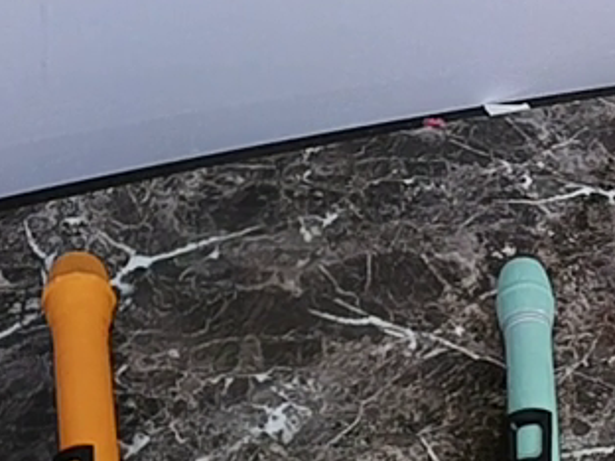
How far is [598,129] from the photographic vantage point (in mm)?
739

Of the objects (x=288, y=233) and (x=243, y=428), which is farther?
(x=288, y=233)

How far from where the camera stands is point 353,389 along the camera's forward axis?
17.62 inches

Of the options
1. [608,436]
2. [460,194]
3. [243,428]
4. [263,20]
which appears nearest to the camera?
[243,428]

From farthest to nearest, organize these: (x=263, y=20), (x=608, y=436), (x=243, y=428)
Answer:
(x=263, y=20)
(x=608, y=436)
(x=243, y=428)

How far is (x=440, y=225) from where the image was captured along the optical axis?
57.5 cm

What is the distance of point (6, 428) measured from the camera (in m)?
0.380

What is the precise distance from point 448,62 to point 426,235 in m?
0.214

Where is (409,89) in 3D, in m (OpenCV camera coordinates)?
(0.104, -0.143, 0.678)

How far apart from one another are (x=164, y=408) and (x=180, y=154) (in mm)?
259

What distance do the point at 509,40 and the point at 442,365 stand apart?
39.4cm

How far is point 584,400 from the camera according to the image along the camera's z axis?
1.541 feet

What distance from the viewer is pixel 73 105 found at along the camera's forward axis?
50.8cm

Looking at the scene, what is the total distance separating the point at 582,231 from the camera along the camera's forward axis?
60.4 cm

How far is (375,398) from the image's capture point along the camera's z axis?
445 mm

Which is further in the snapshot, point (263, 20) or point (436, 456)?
point (263, 20)

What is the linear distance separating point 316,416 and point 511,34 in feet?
1.557

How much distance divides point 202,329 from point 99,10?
243 millimetres

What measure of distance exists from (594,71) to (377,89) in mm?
350

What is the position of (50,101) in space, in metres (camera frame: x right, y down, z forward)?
(-0.199, -0.101, 0.494)

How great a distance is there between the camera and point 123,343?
1.444 feet

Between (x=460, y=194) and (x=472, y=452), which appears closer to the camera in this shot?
(x=472, y=452)

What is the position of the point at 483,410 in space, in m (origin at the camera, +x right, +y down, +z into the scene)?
(0.124, 0.125, 0.451)
